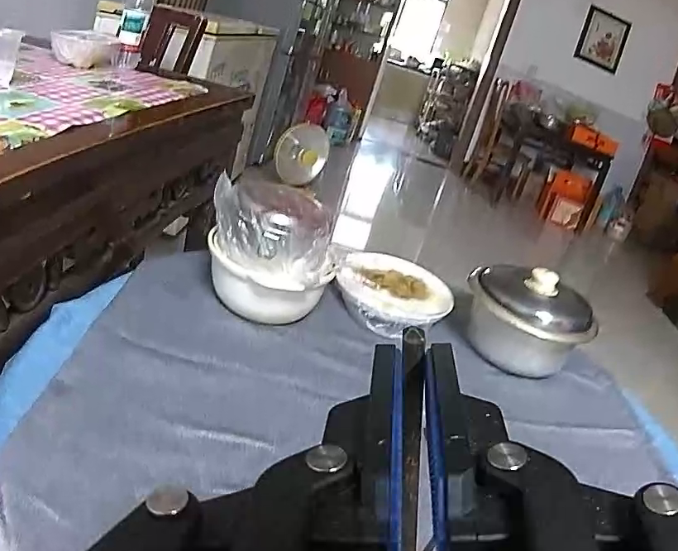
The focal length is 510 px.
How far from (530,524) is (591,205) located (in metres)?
4.671

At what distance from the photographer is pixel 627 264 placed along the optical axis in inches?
144.75

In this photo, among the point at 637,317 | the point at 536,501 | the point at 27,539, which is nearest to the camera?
the point at 536,501

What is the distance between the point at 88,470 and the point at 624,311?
308.8cm

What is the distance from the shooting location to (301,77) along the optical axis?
351.1 centimetres

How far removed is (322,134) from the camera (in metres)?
2.817

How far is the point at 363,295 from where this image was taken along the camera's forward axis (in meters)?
0.768

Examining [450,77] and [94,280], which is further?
[450,77]

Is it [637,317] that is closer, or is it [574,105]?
[637,317]

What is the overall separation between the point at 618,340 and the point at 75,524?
2636mm

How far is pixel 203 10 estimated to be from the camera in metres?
2.802

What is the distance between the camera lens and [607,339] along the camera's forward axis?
7.723 feet

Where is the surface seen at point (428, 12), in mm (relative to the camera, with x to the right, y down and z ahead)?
(845, -2603, 4511)

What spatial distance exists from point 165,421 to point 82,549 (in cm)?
17.4

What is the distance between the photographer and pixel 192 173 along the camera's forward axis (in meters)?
0.905

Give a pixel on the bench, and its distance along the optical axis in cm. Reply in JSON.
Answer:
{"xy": [207, 405], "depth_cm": 52.0}

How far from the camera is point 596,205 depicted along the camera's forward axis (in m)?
4.436

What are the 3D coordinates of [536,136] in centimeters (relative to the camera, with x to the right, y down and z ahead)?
(169.7, -119.8, 404.3)
